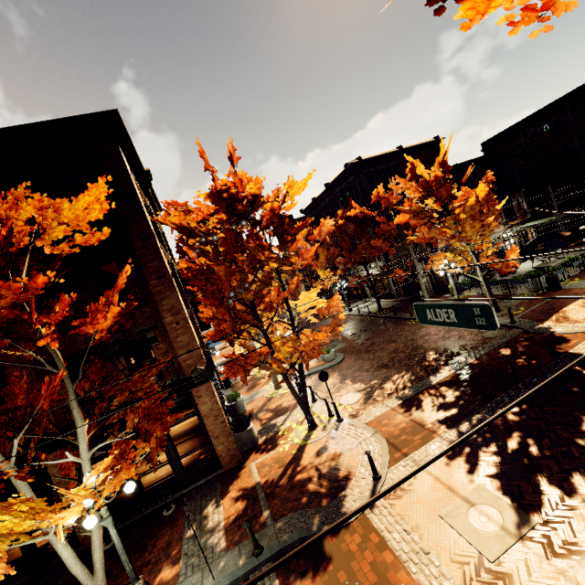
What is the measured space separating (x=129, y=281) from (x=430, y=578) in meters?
11.9

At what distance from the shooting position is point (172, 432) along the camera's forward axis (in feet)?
55.7

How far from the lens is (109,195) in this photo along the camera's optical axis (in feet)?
35.7

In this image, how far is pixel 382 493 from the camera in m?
1.73

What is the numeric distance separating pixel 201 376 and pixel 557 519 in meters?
10.3

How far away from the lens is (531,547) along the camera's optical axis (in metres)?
5.59

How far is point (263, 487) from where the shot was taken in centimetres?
973

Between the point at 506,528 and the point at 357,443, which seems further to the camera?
the point at 357,443

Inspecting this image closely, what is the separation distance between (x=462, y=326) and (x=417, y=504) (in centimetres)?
520

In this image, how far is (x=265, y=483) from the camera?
9.91m

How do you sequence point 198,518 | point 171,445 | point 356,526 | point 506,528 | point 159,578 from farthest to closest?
point 171,445, point 198,518, point 159,578, point 356,526, point 506,528

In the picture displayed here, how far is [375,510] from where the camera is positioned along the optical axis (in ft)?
24.7

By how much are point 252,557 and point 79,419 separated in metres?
5.52

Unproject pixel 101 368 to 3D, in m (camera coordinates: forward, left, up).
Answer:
(8.91, 5.83, -2.32)

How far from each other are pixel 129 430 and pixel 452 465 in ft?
27.8

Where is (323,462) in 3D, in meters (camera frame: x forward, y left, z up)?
(9.91, -1.04, -5.77)

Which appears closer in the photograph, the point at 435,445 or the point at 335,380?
the point at 435,445

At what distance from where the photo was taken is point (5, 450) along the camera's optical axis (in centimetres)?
749

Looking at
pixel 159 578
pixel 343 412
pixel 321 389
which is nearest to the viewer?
pixel 159 578

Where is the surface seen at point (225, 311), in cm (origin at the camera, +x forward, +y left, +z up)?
(988, 227, -63)

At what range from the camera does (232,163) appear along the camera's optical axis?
31.8 ft

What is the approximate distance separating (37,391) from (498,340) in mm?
17384

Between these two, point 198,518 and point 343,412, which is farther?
point 343,412
